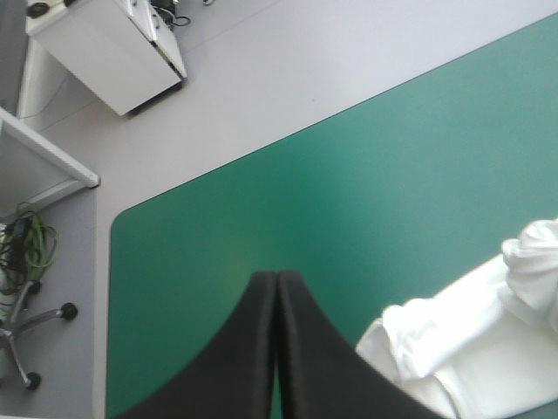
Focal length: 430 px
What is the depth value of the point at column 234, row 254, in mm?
592 mm.

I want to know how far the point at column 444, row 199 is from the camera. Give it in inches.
20.1 in.

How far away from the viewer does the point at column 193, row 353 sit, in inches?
21.3 in.

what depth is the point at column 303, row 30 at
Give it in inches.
78.5 in.

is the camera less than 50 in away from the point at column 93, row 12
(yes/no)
No.

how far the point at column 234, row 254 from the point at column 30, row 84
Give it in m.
2.775 m.

